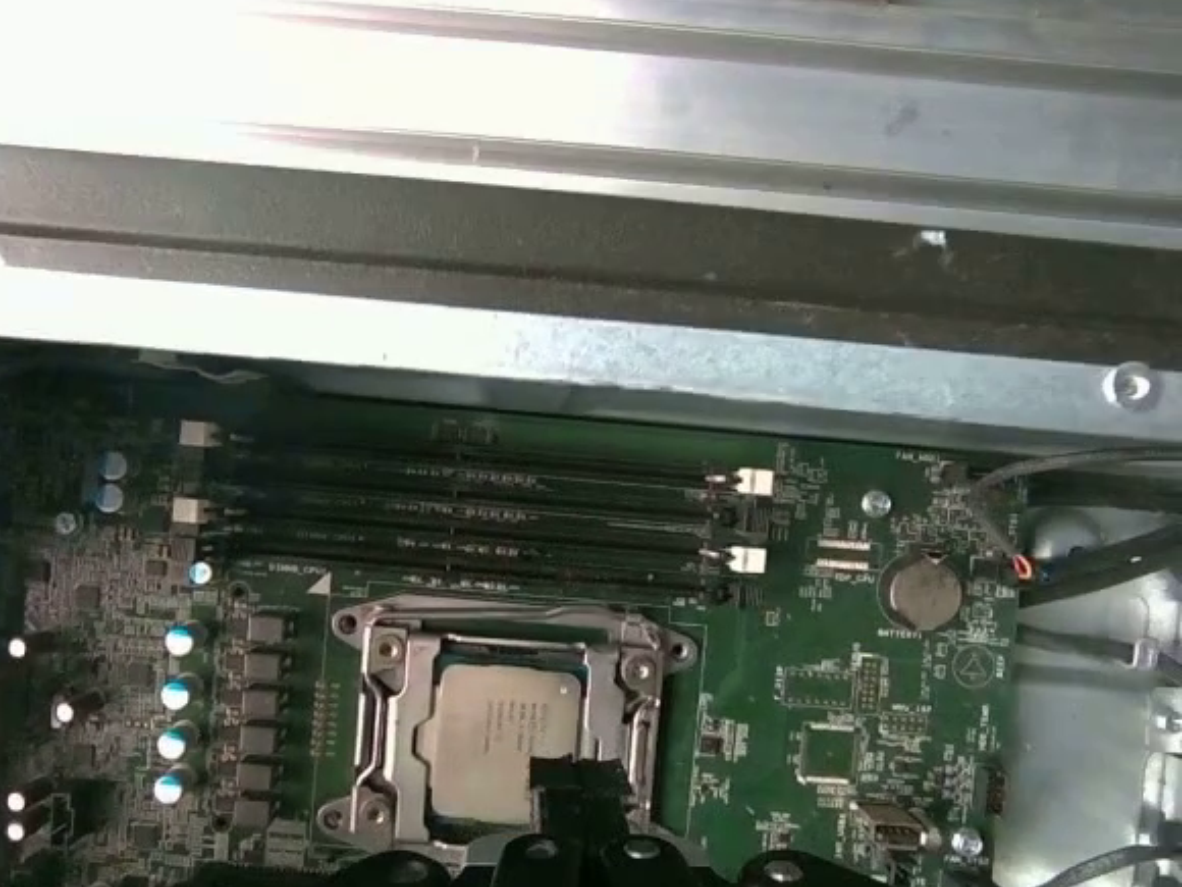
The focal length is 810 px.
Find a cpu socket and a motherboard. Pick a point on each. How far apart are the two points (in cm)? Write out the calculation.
Cpu socket: at (477, 688), depth: about 22.3 cm
Motherboard: at (251, 571), depth: about 22.9 cm
Gap in the image plane: about 7.2 cm
Depth gap = 22.9 - 22.3 = 0.6 cm
Straight-line distance = sqrt(gap in the image plane^2 + depth gap^2) = sqrt(7.2^2 + 0.6^2) = 7.2 cm
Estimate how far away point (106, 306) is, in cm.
8.0
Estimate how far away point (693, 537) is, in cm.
22.7
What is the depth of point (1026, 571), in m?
0.211
